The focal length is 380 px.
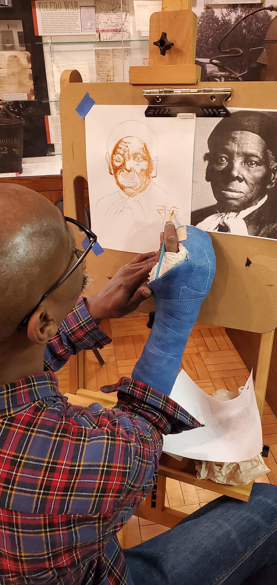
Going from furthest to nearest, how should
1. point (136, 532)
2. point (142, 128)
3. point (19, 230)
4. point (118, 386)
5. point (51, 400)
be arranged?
point (136, 532) → point (142, 128) → point (118, 386) → point (51, 400) → point (19, 230)

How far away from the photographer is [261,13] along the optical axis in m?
1.73

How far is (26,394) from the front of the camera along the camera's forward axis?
0.52 metres

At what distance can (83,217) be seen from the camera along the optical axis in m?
1.09

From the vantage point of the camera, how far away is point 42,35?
1.92m

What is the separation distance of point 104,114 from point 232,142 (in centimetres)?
32

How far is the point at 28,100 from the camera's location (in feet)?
6.69

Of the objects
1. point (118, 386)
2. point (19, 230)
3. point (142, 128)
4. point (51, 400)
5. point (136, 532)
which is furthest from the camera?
point (136, 532)

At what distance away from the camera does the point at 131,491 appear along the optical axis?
56 cm

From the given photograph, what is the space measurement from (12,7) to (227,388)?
6.89 feet

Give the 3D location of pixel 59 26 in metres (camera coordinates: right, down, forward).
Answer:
(-0.39, -1.32, 1.91)

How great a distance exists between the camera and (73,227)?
2.33ft

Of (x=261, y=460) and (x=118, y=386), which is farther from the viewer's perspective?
(x=261, y=460)

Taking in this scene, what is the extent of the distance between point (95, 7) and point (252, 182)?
164 centimetres

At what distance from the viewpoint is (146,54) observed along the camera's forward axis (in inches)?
77.4

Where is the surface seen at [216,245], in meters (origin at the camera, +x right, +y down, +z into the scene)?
(0.19, -0.11, 0.93)

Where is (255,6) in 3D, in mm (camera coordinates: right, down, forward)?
(534, -1301, 1754)

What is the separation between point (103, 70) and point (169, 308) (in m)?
1.71

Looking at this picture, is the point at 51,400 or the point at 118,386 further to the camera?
the point at 118,386

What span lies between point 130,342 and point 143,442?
156cm

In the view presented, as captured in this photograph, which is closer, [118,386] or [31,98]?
[118,386]

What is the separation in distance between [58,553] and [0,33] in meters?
2.21

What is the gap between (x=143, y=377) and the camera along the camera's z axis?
2.55 ft
